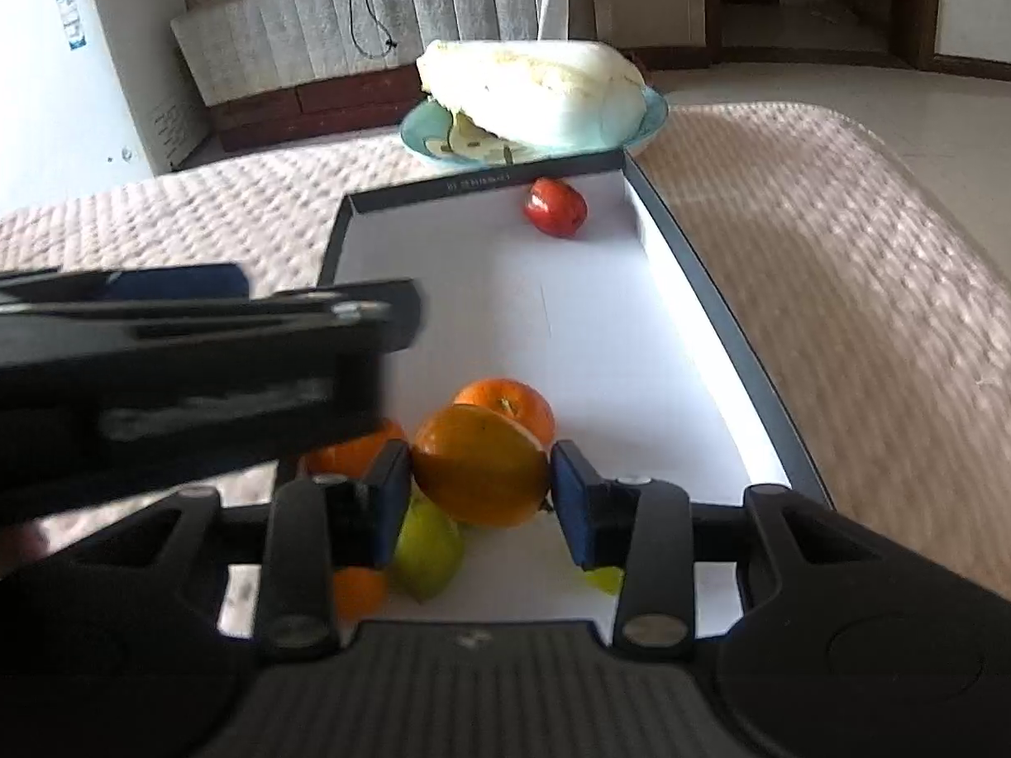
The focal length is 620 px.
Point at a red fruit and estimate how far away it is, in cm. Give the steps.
Position in the image: (556, 208)
Edges: (528, 191), (581, 226)
Size in pixels = √((581 − 528)² + (226 − 191)²) = 64 px
Real size ≈ 3.7 cm
Depth = focal length × real size ÷ size in pixels = 620 × 3.7 ÷ 64 = 35.8 cm
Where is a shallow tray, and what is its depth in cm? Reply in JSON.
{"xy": [715, 325], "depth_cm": 24.2}
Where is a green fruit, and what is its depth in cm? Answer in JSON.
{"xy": [431, 553], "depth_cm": 18.6}
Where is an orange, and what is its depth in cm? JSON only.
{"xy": [482, 468], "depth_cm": 13.6}
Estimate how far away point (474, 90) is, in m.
0.447
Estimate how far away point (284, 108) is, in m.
1.829
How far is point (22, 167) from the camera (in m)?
1.706
